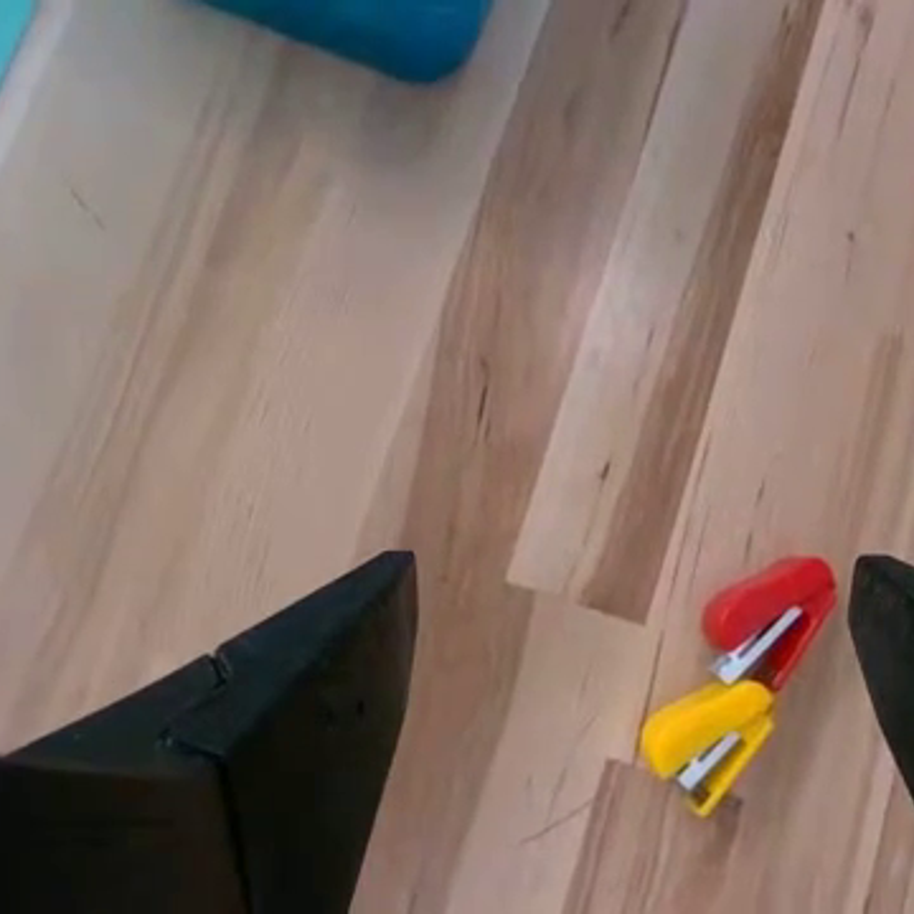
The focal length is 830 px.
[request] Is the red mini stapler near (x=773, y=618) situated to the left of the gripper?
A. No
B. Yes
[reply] A.
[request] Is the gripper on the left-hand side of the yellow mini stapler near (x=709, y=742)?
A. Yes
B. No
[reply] A.
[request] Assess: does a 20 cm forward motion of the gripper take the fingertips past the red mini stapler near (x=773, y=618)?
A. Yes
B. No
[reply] A.
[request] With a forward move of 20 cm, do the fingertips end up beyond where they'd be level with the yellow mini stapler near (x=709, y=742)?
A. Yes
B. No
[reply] A.
